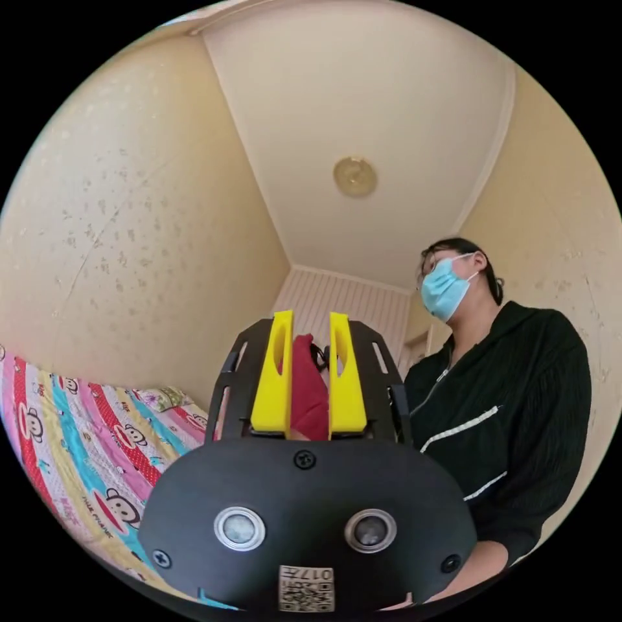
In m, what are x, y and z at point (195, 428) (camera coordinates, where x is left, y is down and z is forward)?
(0.880, 0.825, 1.041)

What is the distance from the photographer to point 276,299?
3.321 metres

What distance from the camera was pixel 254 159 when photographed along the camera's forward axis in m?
1.609

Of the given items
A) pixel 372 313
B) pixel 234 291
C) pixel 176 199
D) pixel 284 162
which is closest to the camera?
pixel 176 199

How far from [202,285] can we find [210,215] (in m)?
0.709

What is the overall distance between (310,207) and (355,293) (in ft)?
5.579

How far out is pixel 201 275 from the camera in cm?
158.7

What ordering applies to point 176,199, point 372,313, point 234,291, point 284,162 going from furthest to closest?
point 372,313 → point 234,291 → point 284,162 → point 176,199

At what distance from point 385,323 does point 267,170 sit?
2924 mm

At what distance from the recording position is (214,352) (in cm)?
198.9

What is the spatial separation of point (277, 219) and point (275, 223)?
0.120 metres

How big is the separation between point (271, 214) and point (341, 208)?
3.508 feet

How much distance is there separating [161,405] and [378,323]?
3118 mm

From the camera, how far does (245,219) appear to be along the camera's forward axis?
6.521 feet

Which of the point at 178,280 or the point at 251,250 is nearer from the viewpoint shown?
the point at 178,280

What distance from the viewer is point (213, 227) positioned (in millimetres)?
1562

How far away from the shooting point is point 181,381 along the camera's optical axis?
1509 mm

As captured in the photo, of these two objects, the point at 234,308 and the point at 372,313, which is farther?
the point at 372,313

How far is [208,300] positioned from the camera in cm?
175.2

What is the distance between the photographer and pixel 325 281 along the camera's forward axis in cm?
336.6

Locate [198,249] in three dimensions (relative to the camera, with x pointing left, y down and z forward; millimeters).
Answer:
(1098, -649, 1462)

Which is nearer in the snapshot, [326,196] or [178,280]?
[178,280]

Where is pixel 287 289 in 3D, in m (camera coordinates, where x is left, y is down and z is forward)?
(0.485, -0.523, 3.344)
